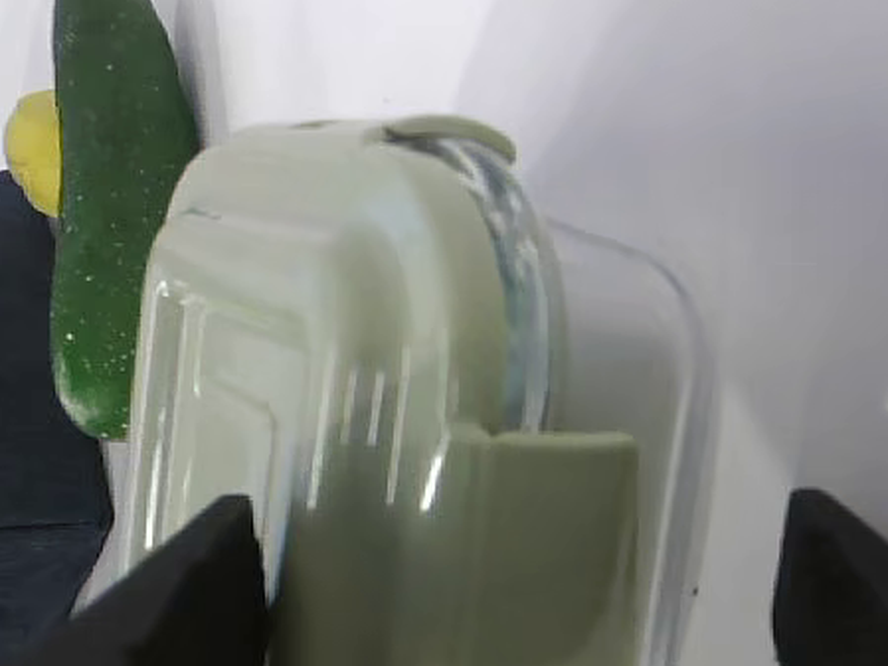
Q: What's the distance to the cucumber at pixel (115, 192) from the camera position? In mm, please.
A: 294 millimetres
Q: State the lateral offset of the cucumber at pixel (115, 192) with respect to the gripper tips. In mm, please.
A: Left by 117 millimetres
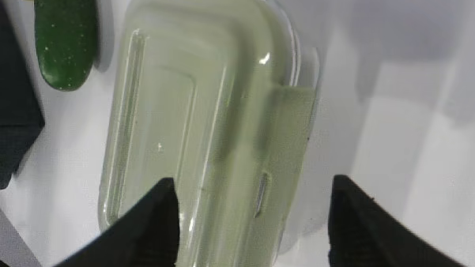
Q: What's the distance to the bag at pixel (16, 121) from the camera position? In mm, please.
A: 367 millimetres
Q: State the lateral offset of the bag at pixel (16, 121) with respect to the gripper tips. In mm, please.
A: Left by 216 millimetres
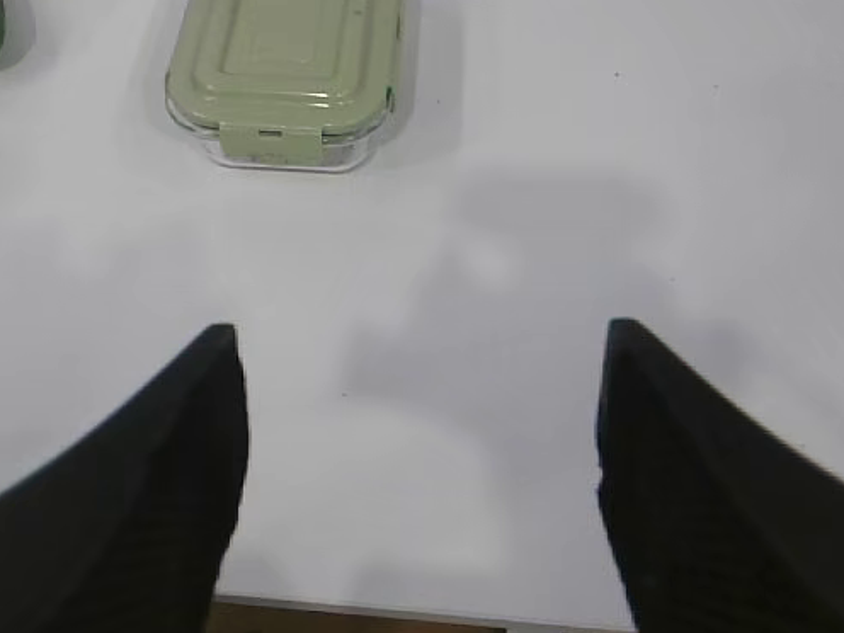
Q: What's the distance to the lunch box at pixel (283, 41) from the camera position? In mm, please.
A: 390 millimetres
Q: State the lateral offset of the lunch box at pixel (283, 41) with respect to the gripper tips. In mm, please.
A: Left by 58 millimetres
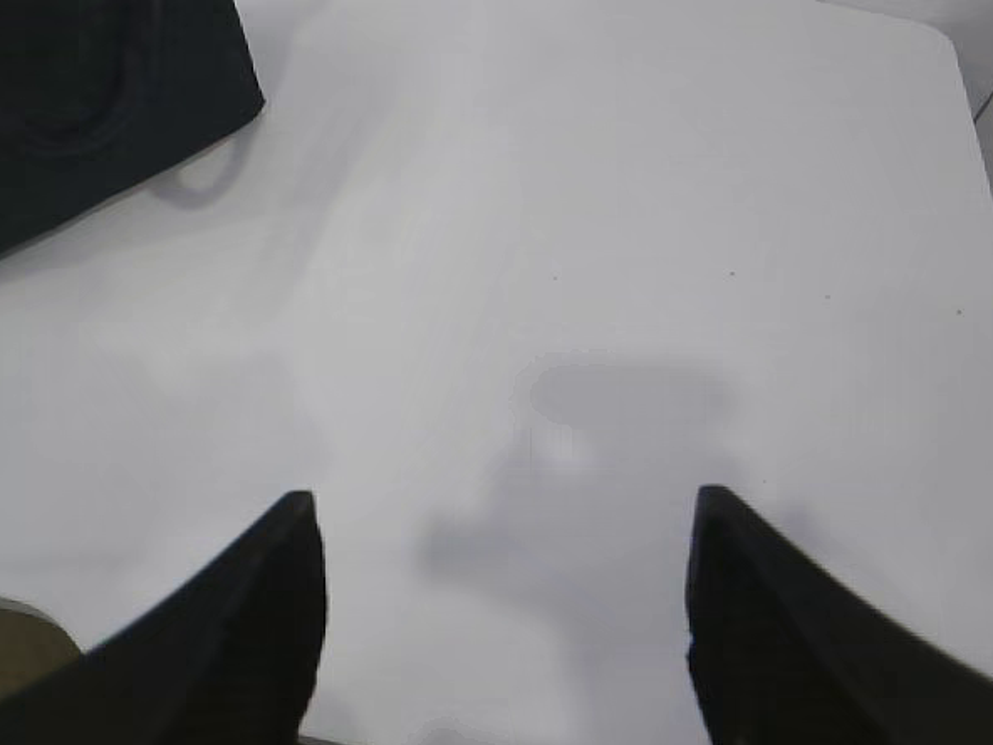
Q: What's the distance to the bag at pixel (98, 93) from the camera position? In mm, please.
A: 361 millimetres
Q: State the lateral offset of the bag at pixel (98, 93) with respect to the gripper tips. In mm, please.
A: Left by 171 millimetres
